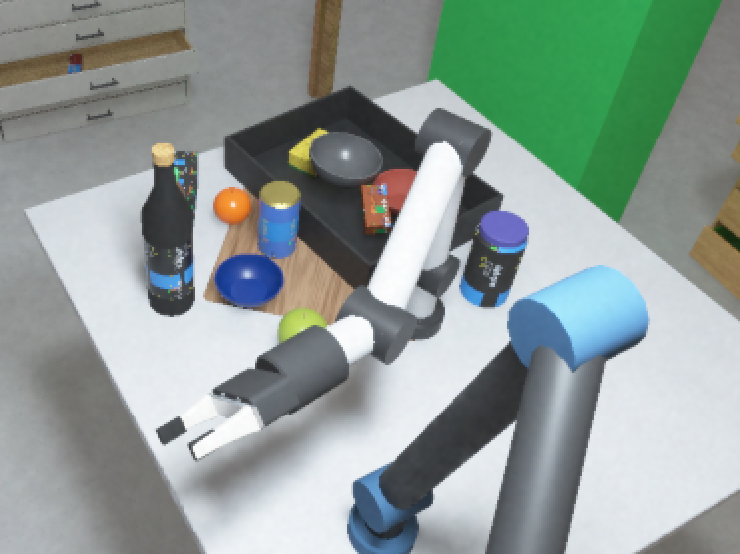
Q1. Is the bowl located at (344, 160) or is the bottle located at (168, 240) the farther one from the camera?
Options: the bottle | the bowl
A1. the bowl

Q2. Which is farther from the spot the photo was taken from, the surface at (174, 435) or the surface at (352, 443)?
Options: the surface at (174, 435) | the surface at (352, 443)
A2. the surface at (352, 443)

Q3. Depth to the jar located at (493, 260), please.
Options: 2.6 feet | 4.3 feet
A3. 4.3 feet

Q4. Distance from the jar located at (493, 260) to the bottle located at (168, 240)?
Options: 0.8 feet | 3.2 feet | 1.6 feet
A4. 1.6 feet

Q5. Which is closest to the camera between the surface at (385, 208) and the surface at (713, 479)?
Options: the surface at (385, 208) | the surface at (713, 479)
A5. the surface at (713, 479)

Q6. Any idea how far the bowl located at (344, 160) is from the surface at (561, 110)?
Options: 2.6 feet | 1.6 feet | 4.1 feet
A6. 4.1 feet

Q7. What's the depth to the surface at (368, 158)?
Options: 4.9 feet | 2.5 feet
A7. 4.9 feet

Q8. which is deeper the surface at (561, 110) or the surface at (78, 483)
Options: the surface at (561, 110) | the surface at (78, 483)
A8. the surface at (561, 110)

